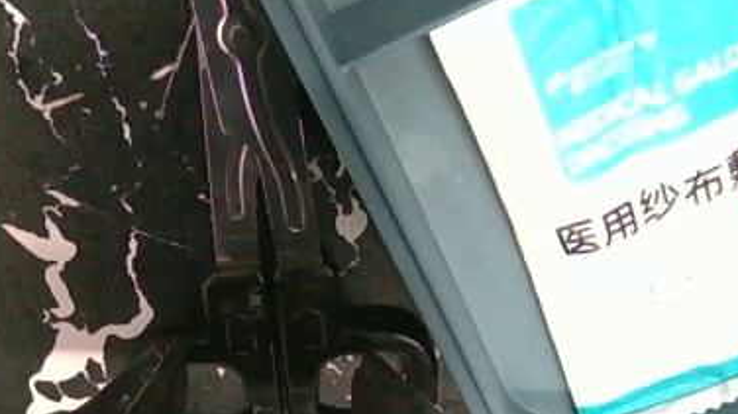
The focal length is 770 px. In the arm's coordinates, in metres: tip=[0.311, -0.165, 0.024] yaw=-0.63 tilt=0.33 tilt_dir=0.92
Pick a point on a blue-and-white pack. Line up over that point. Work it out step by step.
Blue-and-white pack: pixel (656, 93)
Where the gripper would land: (265, 350)
Offset right in the image ≈ 0.062 m
Offset up in the image ≈ 0.054 m
Image right, in the arm's axes = (cos(yaw), sin(yaw)) = (cos(-0.63), sin(-0.63)) = (0.808, -0.589)
Image up, in the arm's axes = (-sin(yaw), cos(yaw)) = (0.589, 0.808)
Move = offset right · image right + offset up · image up = 0.062 · (0.808, -0.589) + 0.054 · (0.589, 0.808) = (0.082, 0.007) m
Goal = tip + move = (0.311, -0.165) + (0.082, 0.007) = (0.393, -0.158) m
Length of the move = √(0.082² + 0.007²) = 0.082 m
Already lined up (within 0.02 m)? 0.082 ≥ 0.02, so no
